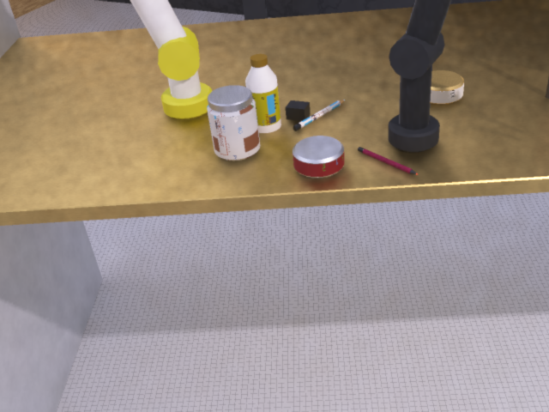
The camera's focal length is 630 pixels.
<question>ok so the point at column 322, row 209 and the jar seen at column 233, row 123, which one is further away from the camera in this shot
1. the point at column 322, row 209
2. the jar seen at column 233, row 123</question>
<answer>1</answer>
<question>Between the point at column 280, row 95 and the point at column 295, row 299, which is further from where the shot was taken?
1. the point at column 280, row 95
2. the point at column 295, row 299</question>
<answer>2</answer>
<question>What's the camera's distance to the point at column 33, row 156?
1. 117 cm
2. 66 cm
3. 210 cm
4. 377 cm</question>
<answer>1</answer>
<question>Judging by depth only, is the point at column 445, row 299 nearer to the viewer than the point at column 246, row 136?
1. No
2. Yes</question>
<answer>1</answer>
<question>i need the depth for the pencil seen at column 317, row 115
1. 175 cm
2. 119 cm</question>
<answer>2</answer>
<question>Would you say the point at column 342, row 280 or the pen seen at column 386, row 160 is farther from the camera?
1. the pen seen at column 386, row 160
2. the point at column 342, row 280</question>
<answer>2</answer>
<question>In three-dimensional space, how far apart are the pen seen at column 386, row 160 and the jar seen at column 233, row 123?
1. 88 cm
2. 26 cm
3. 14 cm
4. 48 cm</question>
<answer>2</answer>
